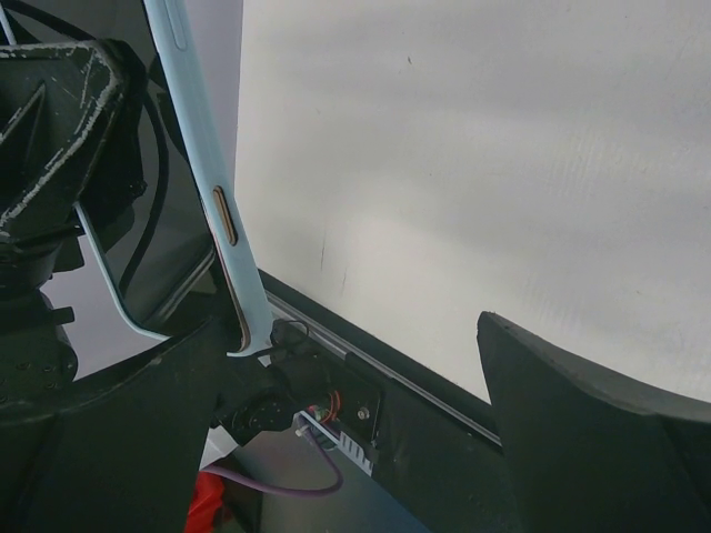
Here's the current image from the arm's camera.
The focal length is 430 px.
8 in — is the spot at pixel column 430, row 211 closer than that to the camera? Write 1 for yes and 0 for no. 0
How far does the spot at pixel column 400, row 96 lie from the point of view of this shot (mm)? It's 393 mm away.
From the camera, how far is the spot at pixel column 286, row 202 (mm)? Roughly 542 mm from the viewpoint.
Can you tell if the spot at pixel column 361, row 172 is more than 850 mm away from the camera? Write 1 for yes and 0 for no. 0
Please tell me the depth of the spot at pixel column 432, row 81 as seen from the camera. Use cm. Maybe 36.7 cm.
